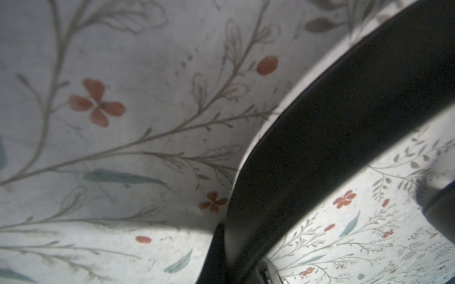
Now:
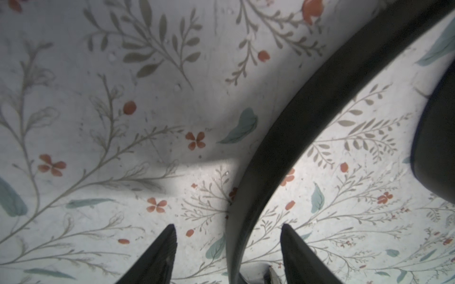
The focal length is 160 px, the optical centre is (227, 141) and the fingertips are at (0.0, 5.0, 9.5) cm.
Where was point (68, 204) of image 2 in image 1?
[89, 173]
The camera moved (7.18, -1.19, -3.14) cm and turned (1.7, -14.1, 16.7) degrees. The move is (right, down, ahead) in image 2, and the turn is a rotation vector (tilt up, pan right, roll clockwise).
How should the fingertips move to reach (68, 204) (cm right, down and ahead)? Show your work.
In image 1: (89, 173)
Lens distortion: small
With the camera's turn undone = (89, 173) rotated by (-1.7, 14.1, -16.7) degrees = (158, 201)
Shift in x = 158 - 68 = 90 px
Pixels from centre = 158 - 227 = -69 px
Depth = (focal length · move right - pixels from centre · move ahead) / shift = (160 · 7.18 - (-69) · (-3.14)) / 90 = (1148.8 - 216.66) / 90 = 932.14 / 90 = 10.4 cm
Right of the camera ≈ -10.4 cm
Down from the camera ≈ 3.8 cm
Offset = (right, down, depth) - fingertips = (-10.4, 3.8, 10.4) - (0.0, 5.0, 9.5) = (-10.4, -1.2, 0.9) cm
Would the fingertips close on that exact spot? no
